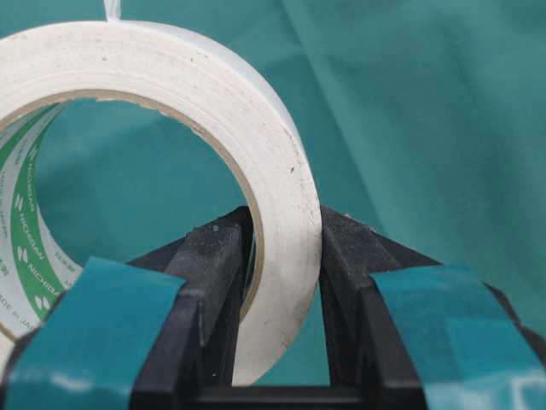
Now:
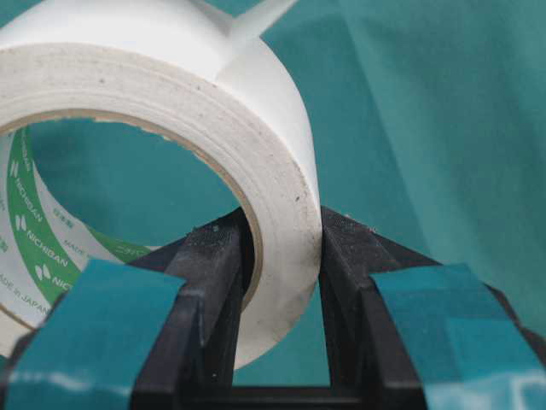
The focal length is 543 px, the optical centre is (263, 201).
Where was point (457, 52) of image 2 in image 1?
[416, 80]
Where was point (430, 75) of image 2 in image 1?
[392, 104]
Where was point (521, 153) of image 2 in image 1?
[484, 171]
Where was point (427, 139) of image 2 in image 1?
[394, 164]
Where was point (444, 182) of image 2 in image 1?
[414, 203]
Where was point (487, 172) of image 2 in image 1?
[453, 191]
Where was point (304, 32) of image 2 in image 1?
[271, 71]
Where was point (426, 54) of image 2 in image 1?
[387, 84]
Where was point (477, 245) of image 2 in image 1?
[449, 261]
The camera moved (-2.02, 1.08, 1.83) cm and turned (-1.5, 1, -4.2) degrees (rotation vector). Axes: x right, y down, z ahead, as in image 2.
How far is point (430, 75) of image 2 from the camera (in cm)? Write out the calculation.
In image 1: (392, 104)
Lens distortion: small
Corrected for the turn = (392, 104) rotated by (1.5, -1, 4.2) degrees = (390, 99)
Shift in x = 390 − 430 = -40 px
Pixels from centre = 390 − 263 = 127 px
Depth = (focal length × move right − pixels from centre × move ahead) / shift = (543 × (-2.02) − 127 × 1.83) / (-40) = (-1096.86 − 232.41) / (-40) = -1329.27 / (-40) = 33.2 cm
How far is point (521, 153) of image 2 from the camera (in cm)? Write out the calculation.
In image 1: (484, 171)
Lens distortion: small
Corrected for the turn = (484, 171) rotated by (1.5, -1, 4.2) degrees = (475, 173)
Shift in x = 475 − 521 = -46 px
Pixels from centre = 475 − 263 = 212 px
Depth = (focal length × move right − pixels from centre × move ahead) / shift = (543 × (-2.02) − 212 × 1.83) / (-46) = (-1096.86 − 387.96) / (-46) = -1484.82 / (-46) = 32.3 cm
